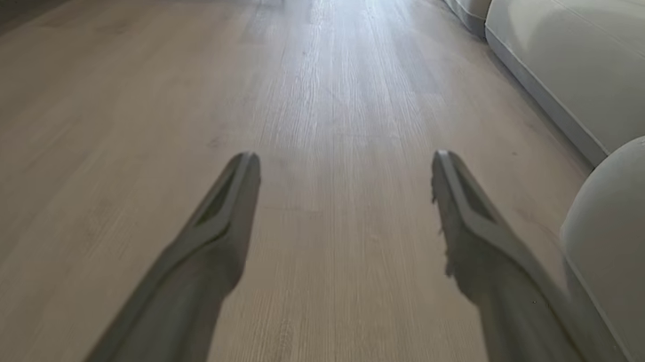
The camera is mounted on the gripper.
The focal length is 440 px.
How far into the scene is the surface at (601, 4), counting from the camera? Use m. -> Somewhere near 1.092m.
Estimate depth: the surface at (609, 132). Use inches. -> The camera is 37.2in from the surface at (609, 132).
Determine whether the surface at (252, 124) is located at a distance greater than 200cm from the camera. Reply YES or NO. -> NO
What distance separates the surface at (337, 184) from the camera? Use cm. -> About 97.1cm.
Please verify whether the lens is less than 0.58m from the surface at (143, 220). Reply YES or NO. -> NO
